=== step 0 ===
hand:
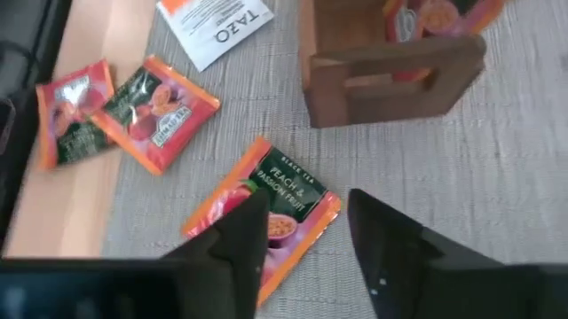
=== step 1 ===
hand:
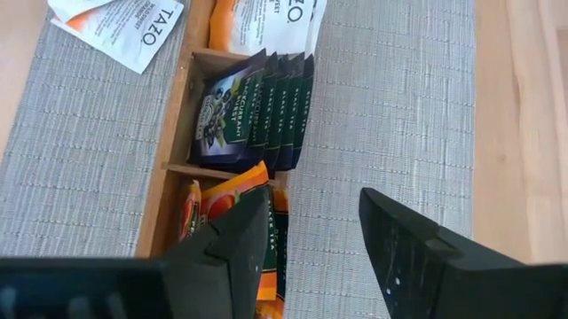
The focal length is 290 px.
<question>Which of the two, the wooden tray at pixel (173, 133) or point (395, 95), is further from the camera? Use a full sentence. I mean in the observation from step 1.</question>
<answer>Out of the wooden tray at pixel (173, 133) and point (395, 95), the one further from the camera is point (395, 95).</answer>
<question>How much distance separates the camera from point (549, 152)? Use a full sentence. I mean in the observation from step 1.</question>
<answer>The distance between the lens and point (549, 152) is 25.1 cm.</answer>
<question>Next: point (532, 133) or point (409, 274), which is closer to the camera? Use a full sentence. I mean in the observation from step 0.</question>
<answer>Out of point (532, 133) and point (409, 274), closest to the camera is point (409, 274).</answer>
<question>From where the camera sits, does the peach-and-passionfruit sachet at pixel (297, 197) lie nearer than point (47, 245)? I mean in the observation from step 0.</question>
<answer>Yes.</answer>
